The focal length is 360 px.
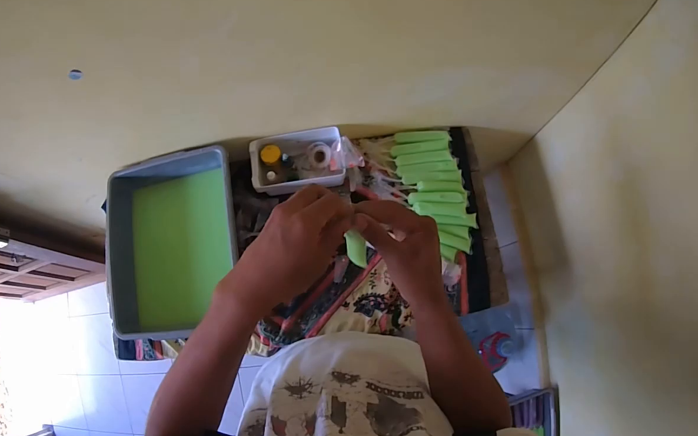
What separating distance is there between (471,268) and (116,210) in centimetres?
83.5

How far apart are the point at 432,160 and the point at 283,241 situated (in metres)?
0.611

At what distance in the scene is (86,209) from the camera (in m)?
0.850

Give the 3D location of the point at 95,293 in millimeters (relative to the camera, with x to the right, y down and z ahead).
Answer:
(-1354, 386, 1569)

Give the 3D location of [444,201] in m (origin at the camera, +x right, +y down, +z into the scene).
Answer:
(0.218, -0.039, 0.805)

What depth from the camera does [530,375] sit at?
1133 mm

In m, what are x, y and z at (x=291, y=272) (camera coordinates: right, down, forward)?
(-0.053, 0.050, 0.328)

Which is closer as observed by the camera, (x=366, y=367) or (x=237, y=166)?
(x=366, y=367)

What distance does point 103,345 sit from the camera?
4.697 feet

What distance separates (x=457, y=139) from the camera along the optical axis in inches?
34.83

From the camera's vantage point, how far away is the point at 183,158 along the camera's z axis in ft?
2.439

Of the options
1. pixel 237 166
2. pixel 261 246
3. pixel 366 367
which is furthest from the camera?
pixel 237 166

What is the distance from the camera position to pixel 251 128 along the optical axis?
0.811 metres

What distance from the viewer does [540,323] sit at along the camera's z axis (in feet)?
3.604

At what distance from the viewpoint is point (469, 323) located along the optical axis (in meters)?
1.197

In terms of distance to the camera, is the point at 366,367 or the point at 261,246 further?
the point at 366,367

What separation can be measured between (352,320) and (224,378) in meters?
0.460

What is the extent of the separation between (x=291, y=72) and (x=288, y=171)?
239 millimetres

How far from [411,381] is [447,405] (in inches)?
2.33

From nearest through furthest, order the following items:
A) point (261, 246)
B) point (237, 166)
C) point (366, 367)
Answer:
point (261, 246)
point (366, 367)
point (237, 166)

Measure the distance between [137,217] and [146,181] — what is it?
9.3cm

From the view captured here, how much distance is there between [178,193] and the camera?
80.3cm
